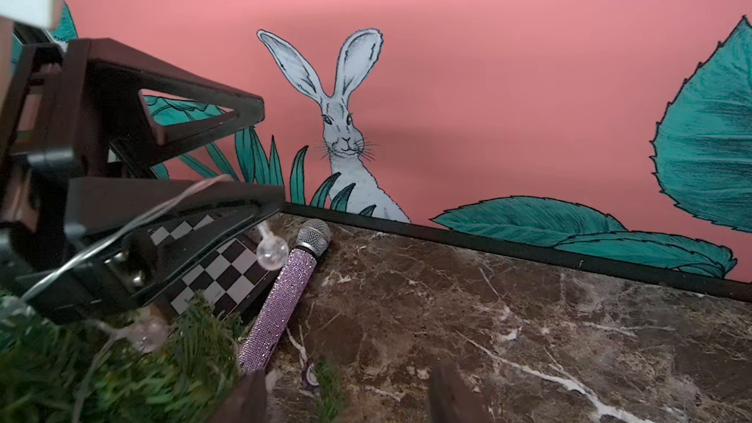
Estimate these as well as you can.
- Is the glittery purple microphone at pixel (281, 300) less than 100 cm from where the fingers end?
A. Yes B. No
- A
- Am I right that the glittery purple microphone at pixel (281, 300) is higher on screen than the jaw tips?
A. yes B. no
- A
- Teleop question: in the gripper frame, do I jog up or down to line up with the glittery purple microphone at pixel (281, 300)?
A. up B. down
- B
